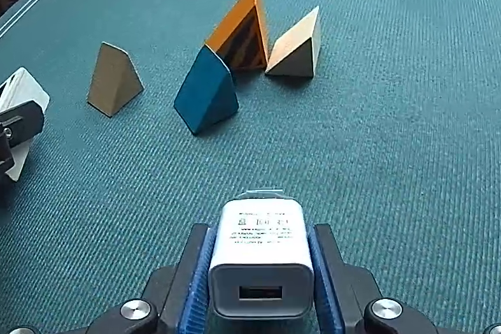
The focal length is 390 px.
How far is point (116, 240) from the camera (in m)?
0.16
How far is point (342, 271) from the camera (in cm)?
9.3
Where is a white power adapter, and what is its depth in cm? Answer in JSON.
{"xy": [260, 267], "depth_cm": 9.8}
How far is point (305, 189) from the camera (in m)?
0.17
